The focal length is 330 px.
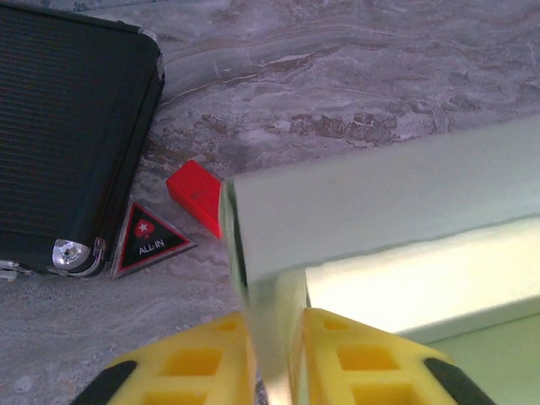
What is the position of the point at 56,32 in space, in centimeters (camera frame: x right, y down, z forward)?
(-17.2, -13.5, 25.8)

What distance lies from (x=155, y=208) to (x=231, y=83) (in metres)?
0.157

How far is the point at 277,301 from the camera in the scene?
0.217ft

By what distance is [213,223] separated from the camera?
25.8cm

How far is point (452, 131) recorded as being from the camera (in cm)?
37.2

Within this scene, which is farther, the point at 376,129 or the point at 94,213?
the point at 376,129

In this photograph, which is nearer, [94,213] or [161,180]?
[94,213]

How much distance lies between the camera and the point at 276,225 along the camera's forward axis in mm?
66

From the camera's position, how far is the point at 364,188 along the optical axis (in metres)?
0.070

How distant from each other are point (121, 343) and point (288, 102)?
26.9 centimetres

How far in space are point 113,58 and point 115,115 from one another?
0.053 metres

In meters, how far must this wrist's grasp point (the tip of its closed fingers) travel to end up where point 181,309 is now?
0.184

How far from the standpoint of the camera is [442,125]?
37.3cm

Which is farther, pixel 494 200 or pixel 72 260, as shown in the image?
pixel 72 260

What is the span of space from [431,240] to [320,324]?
33mm

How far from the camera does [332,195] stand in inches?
2.73

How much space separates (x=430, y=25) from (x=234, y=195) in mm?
493

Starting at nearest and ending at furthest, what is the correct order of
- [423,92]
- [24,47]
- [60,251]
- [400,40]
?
[60,251] → [24,47] → [423,92] → [400,40]

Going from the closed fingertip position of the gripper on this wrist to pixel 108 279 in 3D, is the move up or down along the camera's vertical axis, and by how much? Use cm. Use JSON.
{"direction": "down", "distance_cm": 2.5}

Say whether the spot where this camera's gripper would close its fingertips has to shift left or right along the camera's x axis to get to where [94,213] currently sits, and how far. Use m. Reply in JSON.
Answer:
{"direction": "left", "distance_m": 0.119}

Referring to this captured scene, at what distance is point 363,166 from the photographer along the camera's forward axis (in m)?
0.074

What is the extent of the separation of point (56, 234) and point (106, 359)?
0.100m

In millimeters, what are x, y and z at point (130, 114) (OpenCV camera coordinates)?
(-109, -67, 249)

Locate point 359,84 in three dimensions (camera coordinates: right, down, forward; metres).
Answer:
(0.097, -0.135, 0.378)

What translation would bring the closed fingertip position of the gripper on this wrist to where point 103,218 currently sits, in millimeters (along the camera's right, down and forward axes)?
(-119, -24, 133)

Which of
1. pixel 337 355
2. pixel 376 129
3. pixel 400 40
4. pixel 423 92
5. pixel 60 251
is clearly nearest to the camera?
pixel 337 355

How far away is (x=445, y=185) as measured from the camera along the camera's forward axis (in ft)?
0.233
